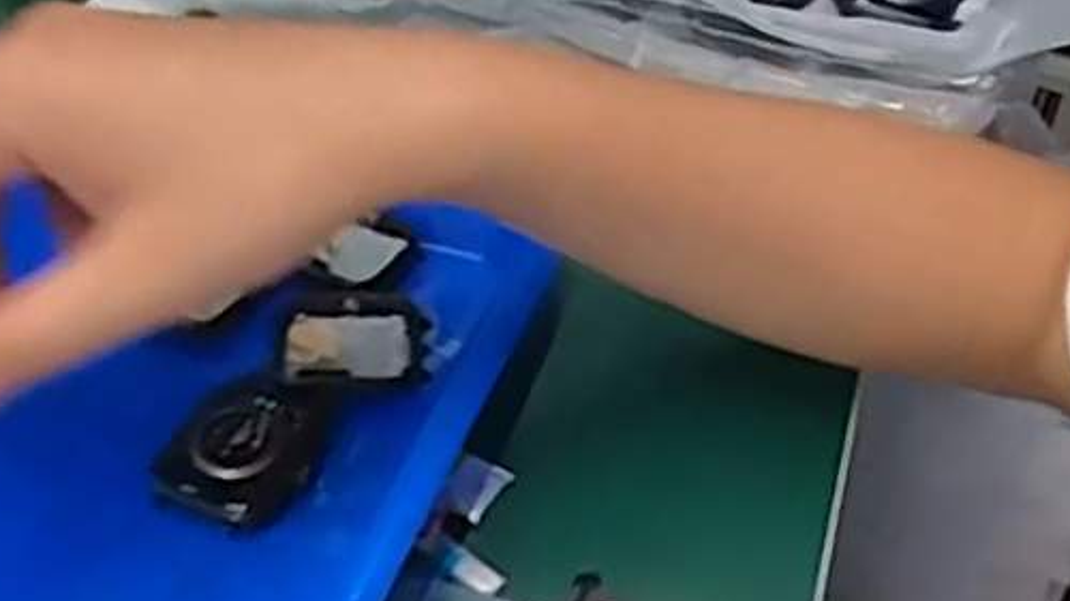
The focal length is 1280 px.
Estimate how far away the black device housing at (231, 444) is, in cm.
34.3
